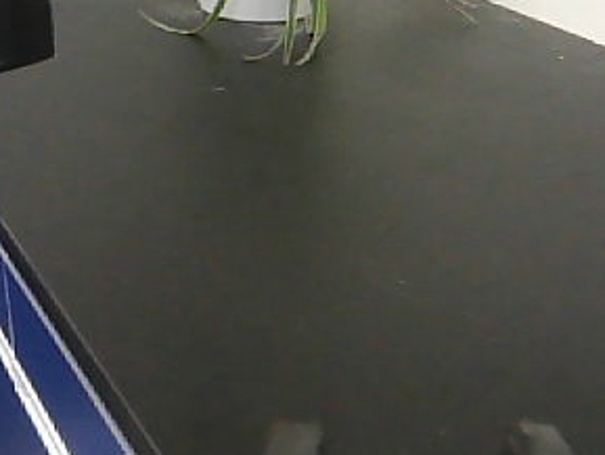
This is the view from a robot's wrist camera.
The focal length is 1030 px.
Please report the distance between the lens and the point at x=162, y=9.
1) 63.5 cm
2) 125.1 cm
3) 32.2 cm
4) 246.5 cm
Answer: 2) 125.1 cm
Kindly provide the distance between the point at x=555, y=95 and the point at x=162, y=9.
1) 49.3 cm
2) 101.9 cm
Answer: 1) 49.3 cm
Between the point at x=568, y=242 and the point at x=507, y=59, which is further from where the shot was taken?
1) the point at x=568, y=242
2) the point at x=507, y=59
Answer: 2) the point at x=507, y=59
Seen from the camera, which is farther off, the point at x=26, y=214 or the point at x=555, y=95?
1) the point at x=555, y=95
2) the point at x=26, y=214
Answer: 1) the point at x=555, y=95
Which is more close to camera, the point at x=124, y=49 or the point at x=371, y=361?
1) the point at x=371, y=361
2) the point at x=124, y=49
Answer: 1) the point at x=371, y=361
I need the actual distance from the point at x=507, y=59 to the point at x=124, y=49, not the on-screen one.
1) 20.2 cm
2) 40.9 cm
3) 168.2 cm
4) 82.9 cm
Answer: 2) 40.9 cm
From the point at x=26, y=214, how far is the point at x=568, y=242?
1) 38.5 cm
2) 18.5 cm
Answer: 1) 38.5 cm
